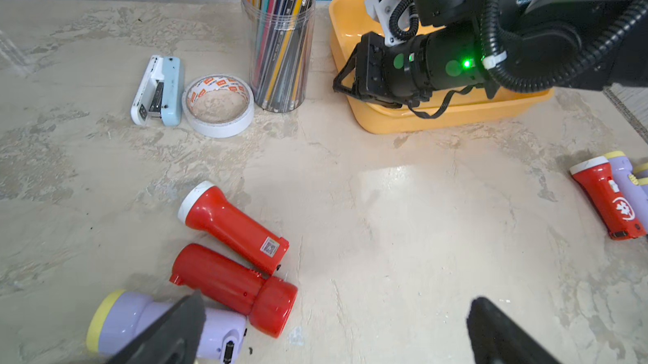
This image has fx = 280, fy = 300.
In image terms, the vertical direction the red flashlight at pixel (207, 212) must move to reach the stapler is up.
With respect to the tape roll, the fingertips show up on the right side of the frame.
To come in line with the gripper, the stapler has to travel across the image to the right.
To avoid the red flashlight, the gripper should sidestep right.
